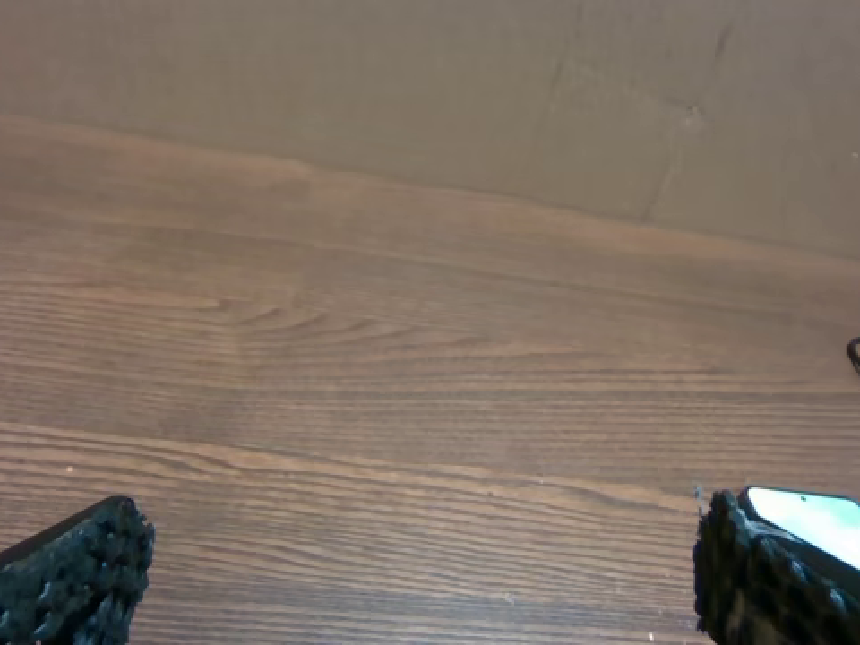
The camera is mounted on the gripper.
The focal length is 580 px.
Operator: Tell me whether the phone sits left of the fingers.
(a) Yes (b) No
Robot: b
Operator: Looking down the gripper's axis, how far ahead of the tips is the phone?
(a) 17 cm (b) 11 cm
Robot: a
